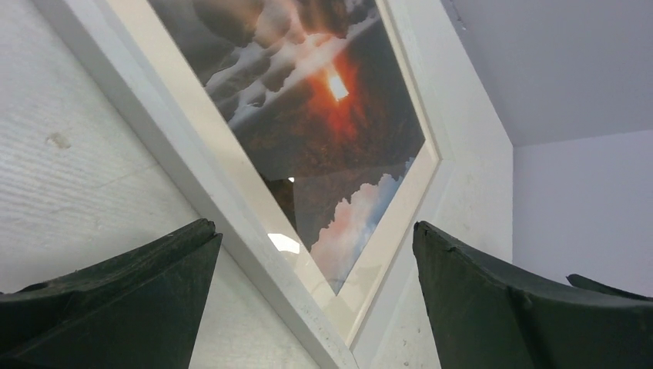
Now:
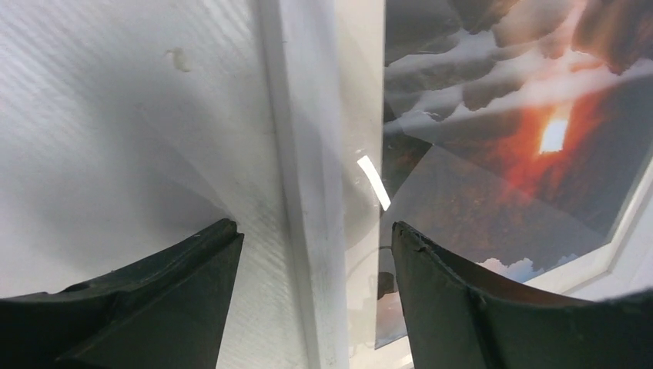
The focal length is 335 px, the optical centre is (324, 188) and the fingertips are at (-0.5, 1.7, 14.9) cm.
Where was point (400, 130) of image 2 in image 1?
[240, 122]
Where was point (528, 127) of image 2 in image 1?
[318, 87]
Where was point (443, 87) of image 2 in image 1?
[249, 84]
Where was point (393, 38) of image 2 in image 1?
[198, 68]
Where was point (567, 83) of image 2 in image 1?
[321, 53]
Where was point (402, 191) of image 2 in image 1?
[270, 163]
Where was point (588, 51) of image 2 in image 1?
[317, 31]
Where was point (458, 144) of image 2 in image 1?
[283, 116]
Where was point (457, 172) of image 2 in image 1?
[296, 134]
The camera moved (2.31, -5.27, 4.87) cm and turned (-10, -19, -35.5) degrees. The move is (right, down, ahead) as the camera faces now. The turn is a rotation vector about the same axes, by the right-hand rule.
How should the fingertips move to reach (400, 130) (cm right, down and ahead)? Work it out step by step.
Same point in image 1: (240, 122)
Lens distortion: small
Corrected for the turn = (240, 122) rotated by (10, 19, 35.5) degrees = (420, 57)
Disparity in y = 57 - 130 = -73 px
Pixels from centre = 57 - 188 = -131 px
Depth = (focal length * move down - pixels from centre * move ahead) / disparity = (335 * (-5.27) - (-131) * 4.87) / (-73) = (-1765.45 - (-637.97)) / (-73) = -1127.48 / (-73) = 15.4 cm
Right of the camera = (x - centre x) * depth / focal length = (400 - 324) * 15.4 / 335 = 3.5 cm
Down from the camera = (y - centre y) * depth / focal length = (130 - 188) * 15.4 / 335 = -2.7 cm
Offset = (right, down, depth) - fingertips = (3.5, -2.7, 15.4) - (-0.5, 1.7, 14.9) = (4.0, -4.4, 0.5) cm
Would the fingertips close on that exact spot? no
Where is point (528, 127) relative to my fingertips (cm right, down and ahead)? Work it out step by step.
Same point in image 1: (318, 87)
Lens distortion: small
Corrected for the turn = (318, 87) rotated by (10, 19, 35.5) degrees = (520, 66)
Disparity in y = 66 - 127 = -61 px
Pixels from centre = 66 - 188 = -122 px
Depth = (focal length * move down - pixels from centre * move ahead) / disparity = (335 * (-5.27) - (-122) * 4.87) / (-61) = (-1765.45 - (-594.14)) / (-61) = -1171.31 / (-61) = 19.2 cm
Right of the camera ≈ 11.8 cm
Down from the camera ≈ -3.6 cm
Offset = (right, down, depth) - fingertips = (11.8, -3.6, 19.2) - (-0.5, 1.7, 14.9) = (12.3, -5.3, 4.3) cm
Would the fingertips close on that exact spot? no
